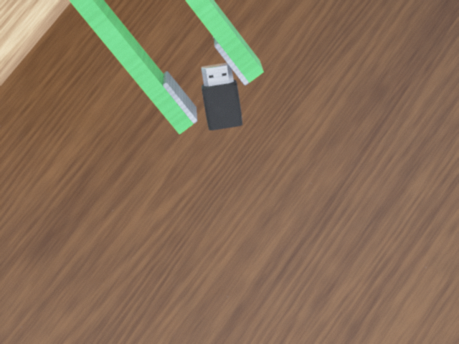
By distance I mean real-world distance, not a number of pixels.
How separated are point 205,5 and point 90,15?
2.02 inches

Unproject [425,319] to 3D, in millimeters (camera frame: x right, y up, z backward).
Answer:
(295, -223, -1384)

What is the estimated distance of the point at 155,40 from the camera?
144.4 cm

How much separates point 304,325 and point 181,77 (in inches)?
16.75

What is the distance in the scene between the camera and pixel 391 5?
148.1 centimetres

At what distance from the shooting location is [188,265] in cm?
137.7

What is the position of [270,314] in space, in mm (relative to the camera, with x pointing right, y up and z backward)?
(60, -212, -1370)

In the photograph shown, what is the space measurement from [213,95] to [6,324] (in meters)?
1.002

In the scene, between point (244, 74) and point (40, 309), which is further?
point (40, 309)

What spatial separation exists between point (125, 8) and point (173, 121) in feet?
3.480

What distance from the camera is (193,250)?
138.2cm

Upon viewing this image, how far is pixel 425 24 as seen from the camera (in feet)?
4.849

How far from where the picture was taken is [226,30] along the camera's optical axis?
41.2cm

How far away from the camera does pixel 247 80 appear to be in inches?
16.57

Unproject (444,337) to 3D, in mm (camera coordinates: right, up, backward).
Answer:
(322, -249, -1380)

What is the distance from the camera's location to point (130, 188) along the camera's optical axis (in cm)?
139.4

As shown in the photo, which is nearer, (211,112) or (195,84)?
(211,112)

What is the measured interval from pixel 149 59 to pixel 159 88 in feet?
0.068

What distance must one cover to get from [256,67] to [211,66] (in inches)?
0.89

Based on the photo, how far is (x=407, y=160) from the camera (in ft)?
4.695
